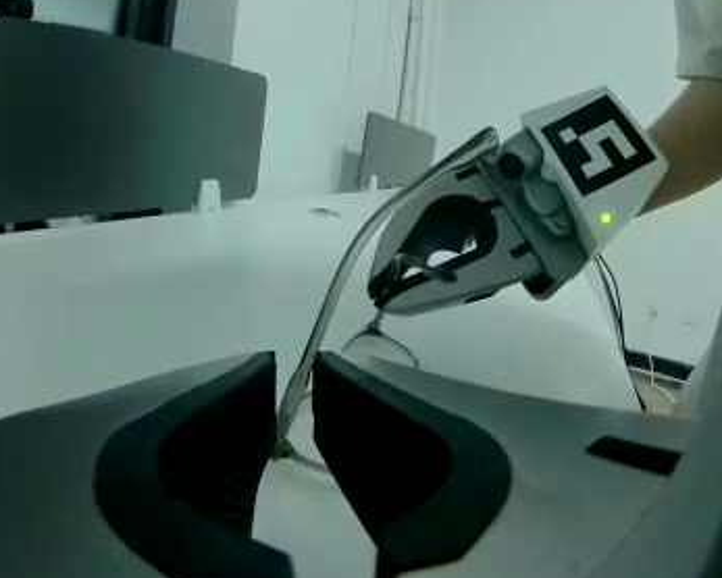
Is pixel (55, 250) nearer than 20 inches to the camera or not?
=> Yes.
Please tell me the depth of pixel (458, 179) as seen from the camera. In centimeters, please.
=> Roughly 21.5 centimeters.
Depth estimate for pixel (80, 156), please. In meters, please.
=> About 0.264 meters from the camera.
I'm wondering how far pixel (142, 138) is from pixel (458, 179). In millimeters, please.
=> Just about 406 millimeters.
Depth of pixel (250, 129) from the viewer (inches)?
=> Depth: 19.6 inches.
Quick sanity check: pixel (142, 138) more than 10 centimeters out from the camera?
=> Yes.
